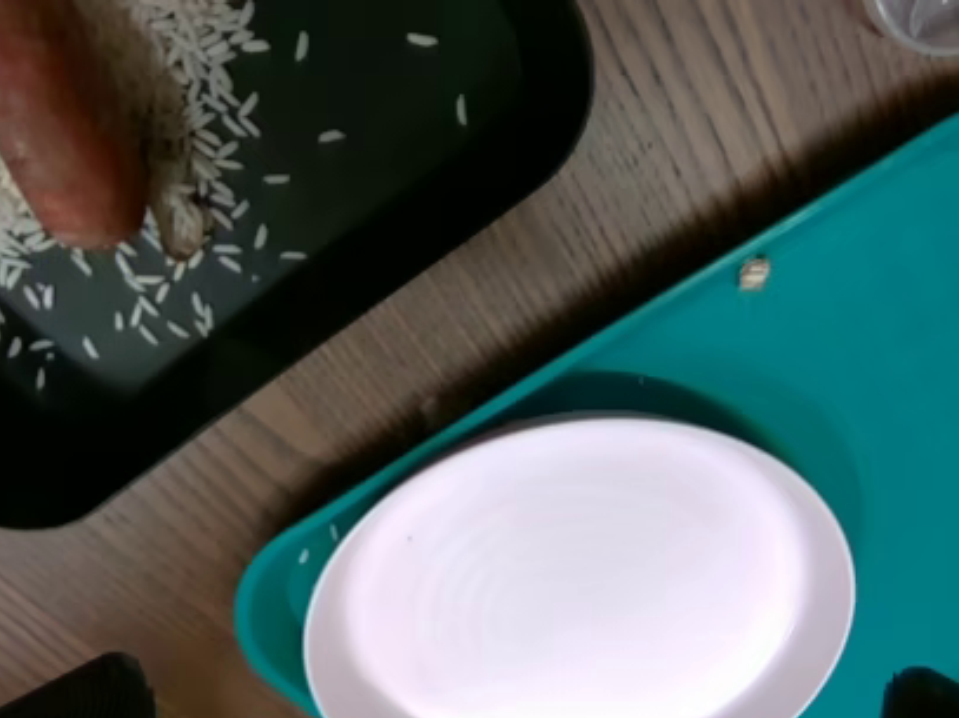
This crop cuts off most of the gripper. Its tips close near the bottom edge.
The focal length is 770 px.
**Question:** The black tray near (22, 455), left of the hand or right of it?
**Answer:** left

**Question:** What's the lateral misalignment of the teal tray near (901, 368) relative to the jaws? (in mm) Count right as positive.
**Answer:** 121

**Question:** Teleop check — nudging the hand 60mm forward, would it still be short of the black tray near (22, 455)? Write 1 for yes and 0 for no.
**Answer:** 1

